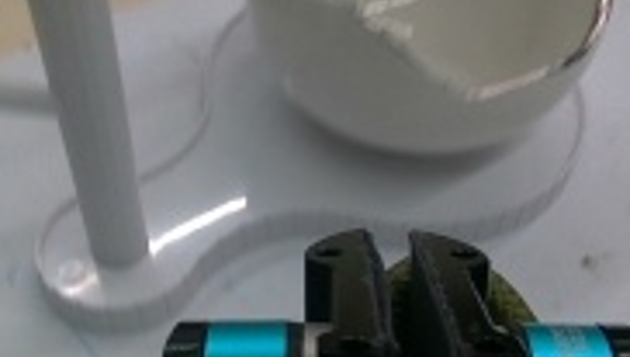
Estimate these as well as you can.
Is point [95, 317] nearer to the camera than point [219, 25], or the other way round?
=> Point [95, 317]
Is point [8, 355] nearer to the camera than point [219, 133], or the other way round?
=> Point [8, 355]
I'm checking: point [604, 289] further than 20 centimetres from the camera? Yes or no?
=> Yes
